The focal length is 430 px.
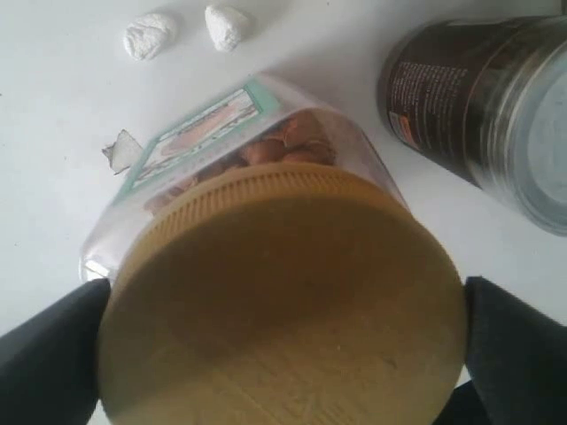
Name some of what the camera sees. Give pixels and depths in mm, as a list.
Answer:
- can (478, 98): 157 mm
- jar (275, 293): 88 mm

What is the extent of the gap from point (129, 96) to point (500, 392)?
20.7cm

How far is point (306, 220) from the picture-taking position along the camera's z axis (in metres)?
0.09

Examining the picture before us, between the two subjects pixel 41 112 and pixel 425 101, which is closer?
pixel 425 101

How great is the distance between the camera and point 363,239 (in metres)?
0.09

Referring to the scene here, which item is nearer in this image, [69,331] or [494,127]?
[69,331]

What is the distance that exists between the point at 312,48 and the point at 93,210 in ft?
0.49

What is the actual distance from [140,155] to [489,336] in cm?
18.8

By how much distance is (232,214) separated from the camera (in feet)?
0.27

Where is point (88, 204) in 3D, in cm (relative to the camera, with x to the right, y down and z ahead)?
(-10.8, 0.7, 24.4)

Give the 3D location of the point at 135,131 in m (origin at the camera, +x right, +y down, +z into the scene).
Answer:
(-0.079, -0.033, 0.235)

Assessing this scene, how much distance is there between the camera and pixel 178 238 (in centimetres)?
8.3

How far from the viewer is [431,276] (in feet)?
0.30

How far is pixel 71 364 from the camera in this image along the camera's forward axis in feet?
0.30

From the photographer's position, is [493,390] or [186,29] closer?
[493,390]

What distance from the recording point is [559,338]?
8.5cm

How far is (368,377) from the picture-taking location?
0.319ft
